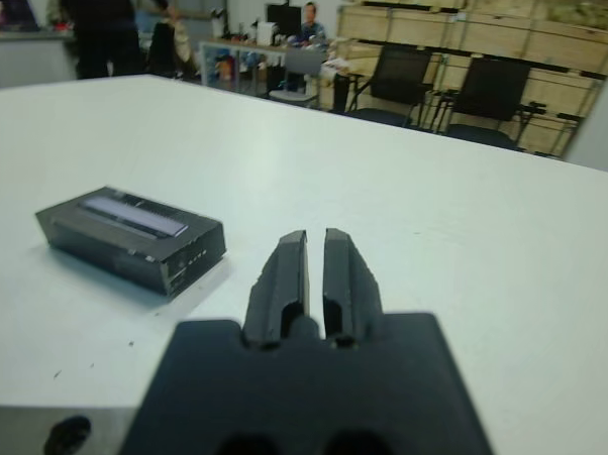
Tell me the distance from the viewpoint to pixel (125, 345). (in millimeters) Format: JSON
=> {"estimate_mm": 151}
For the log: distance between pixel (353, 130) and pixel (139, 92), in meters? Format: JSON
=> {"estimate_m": 0.476}
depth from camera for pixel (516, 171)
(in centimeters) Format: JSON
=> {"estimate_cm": 45.1}
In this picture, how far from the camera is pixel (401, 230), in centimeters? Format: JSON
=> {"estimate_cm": 27.0}
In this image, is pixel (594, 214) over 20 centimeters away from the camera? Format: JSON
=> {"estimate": true}
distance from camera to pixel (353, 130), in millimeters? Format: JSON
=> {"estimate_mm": 569}
